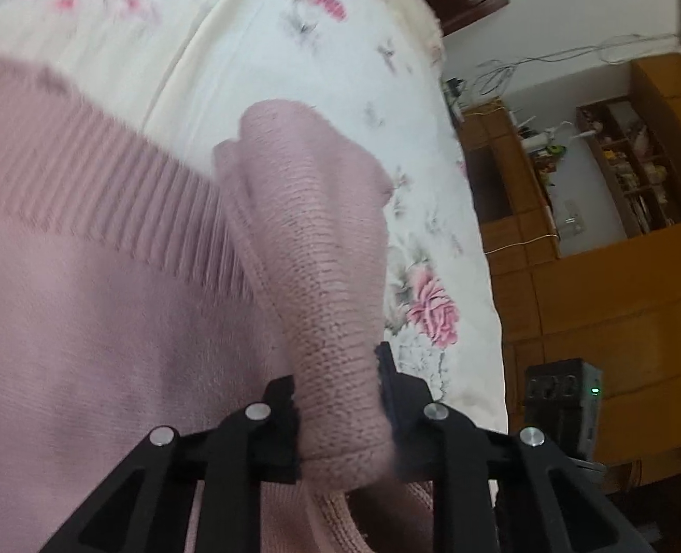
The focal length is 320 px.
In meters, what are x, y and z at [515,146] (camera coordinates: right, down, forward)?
(1.102, -0.816, 1.660)

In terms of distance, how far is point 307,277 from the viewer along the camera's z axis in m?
0.089

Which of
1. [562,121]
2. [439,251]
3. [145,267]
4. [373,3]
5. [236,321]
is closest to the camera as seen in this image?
[145,267]

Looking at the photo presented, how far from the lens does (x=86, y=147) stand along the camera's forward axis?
122mm

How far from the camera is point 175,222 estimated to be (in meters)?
0.160

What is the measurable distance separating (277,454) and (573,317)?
5.536 ft

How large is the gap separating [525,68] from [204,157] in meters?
2.245

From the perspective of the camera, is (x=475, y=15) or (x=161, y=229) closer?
(x=161, y=229)

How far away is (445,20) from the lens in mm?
1150

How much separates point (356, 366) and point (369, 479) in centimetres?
3.1

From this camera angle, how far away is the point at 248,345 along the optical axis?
0.174 metres

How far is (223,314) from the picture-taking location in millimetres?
167

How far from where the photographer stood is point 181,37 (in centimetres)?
18.9

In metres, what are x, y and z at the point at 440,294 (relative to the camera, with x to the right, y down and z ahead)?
(0.135, 0.025, 0.415)

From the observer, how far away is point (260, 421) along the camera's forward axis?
0.075 meters

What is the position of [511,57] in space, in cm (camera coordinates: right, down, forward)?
(107.8, -139.0, 143.4)

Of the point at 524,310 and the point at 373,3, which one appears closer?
the point at 373,3

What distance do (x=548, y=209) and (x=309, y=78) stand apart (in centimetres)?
168.0

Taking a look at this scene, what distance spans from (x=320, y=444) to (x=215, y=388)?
0.100 m

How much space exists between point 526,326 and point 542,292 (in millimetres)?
198

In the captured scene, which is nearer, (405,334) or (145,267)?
(145,267)

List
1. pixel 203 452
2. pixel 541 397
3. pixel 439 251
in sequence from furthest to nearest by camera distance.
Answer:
1. pixel 439 251
2. pixel 541 397
3. pixel 203 452

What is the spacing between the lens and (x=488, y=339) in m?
0.581
